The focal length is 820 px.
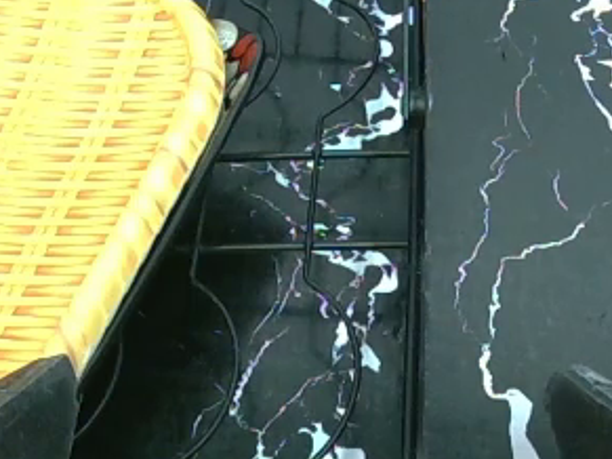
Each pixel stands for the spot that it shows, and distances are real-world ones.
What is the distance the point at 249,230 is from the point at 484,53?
12.2 centimetres

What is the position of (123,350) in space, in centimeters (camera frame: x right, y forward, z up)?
(-5.7, 25.6, -3.8)

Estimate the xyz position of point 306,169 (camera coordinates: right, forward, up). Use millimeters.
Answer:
(0, 297, 21)

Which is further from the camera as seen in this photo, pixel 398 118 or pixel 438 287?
pixel 398 118

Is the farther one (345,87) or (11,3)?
(345,87)

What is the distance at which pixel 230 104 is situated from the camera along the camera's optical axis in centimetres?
24.5

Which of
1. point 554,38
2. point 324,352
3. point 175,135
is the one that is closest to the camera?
point 175,135

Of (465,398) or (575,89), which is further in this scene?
(575,89)

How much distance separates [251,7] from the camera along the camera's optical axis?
347 mm

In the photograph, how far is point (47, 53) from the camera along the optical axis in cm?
26.3

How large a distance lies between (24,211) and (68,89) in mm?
44

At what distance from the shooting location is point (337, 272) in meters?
0.271

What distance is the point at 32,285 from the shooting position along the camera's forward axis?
213 millimetres

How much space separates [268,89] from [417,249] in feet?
0.309

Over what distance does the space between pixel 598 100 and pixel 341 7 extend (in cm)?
11.1

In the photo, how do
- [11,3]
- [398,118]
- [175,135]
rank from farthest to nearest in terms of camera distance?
[398,118] → [11,3] → [175,135]

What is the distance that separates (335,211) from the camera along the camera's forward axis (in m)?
0.285

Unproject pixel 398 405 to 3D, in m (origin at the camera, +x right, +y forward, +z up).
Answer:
(0.028, 0.243, -0.053)

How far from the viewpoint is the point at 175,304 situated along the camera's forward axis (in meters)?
0.266

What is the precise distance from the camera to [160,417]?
244 millimetres

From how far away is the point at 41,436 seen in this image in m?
0.129

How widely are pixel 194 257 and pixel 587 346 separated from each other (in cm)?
13.0

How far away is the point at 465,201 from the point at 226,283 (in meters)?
0.088
